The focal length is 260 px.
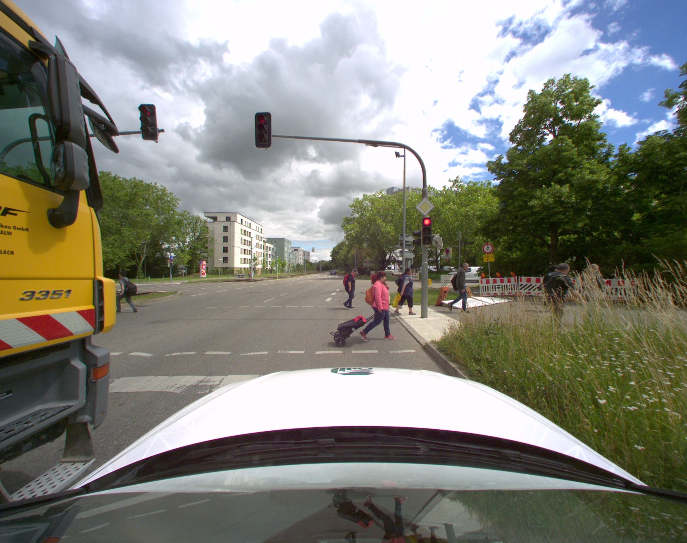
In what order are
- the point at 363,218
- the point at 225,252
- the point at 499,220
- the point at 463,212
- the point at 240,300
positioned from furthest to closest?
the point at 225,252 → the point at 363,218 → the point at 463,212 → the point at 499,220 → the point at 240,300

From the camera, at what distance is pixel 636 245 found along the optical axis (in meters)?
12.1

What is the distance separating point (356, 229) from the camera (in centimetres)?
4174

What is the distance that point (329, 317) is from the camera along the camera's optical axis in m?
8.54

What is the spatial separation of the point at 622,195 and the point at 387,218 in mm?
34887

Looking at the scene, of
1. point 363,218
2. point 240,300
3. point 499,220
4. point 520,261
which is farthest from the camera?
point 363,218

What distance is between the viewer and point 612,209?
12.2 metres

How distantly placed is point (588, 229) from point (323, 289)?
1737cm

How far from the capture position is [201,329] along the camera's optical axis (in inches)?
268

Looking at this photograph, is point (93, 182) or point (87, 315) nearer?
point (93, 182)

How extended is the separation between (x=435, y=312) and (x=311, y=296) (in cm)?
798

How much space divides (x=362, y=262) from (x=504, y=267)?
4104cm

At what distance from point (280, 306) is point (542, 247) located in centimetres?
2011

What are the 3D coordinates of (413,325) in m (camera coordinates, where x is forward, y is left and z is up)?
(6.79, -1.71, -1.46)

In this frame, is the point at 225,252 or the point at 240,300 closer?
the point at 240,300

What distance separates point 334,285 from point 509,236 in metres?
15.0

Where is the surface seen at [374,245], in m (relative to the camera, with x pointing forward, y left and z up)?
(48.07, -4.97, 4.55)

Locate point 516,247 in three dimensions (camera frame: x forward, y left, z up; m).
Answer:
(19.30, -12.63, 1.65)

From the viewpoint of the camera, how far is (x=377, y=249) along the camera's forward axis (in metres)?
44.8

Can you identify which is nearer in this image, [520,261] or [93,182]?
[93,182]

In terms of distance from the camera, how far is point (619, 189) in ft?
48.2

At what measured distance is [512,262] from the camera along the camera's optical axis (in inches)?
745

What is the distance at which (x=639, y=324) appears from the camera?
3.50m
